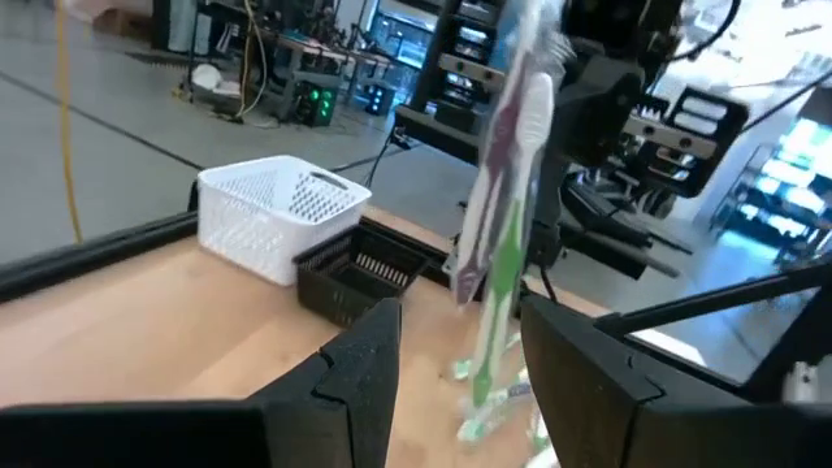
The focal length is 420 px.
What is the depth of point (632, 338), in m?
0.608
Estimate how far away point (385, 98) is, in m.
5.134
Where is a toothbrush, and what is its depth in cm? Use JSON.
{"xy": [538, 96], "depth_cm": 18.6}
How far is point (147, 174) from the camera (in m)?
2.437
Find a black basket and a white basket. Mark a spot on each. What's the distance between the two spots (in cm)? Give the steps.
Black basket: pixel (359, 271), depth ≈ 55.4 cm
White basket: pixel (252, 221), depth ≈ 44.1 cm
Gap in the image plane ≈ 11.4 cm
Depth gap = 55.4 - 44.1 = 11.3 cm
Straight-line distance = √(gap in the image plane² + depth gap²) = √(11.4² + 11.3²) = 16.1 cm
